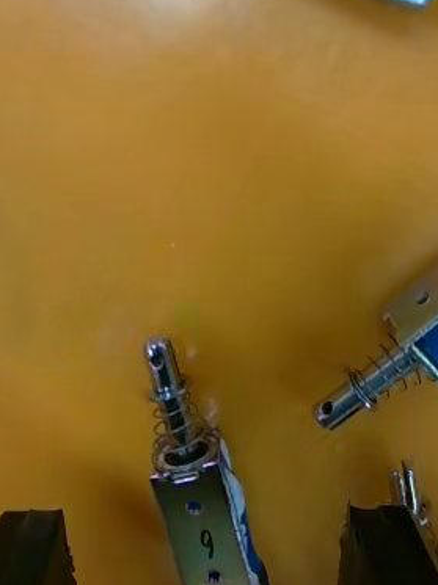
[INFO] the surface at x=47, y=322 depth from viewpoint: 12.2 centimeters.
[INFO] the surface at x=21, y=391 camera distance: 12.6 centimeters.
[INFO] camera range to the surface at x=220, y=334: 12.2 centimeters.
